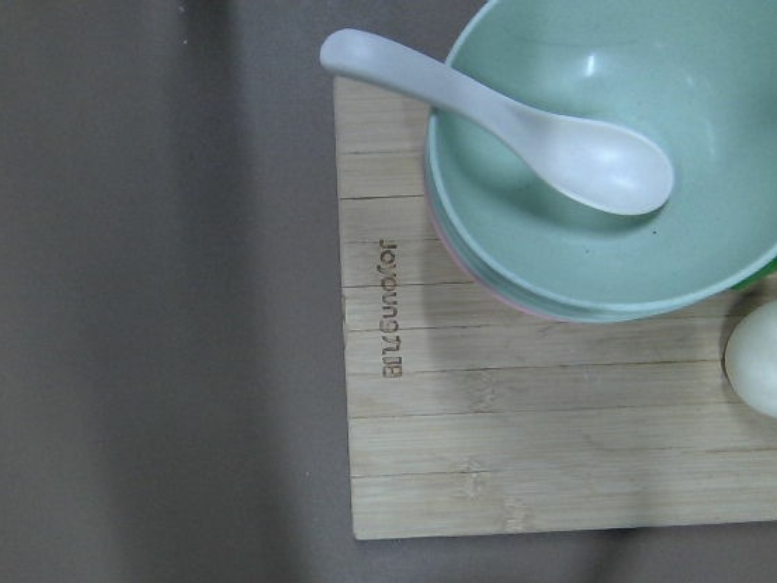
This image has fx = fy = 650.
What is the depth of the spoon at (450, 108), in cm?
26.6
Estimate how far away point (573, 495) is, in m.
0.34
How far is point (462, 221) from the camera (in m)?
0.25
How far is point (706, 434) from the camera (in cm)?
34.3
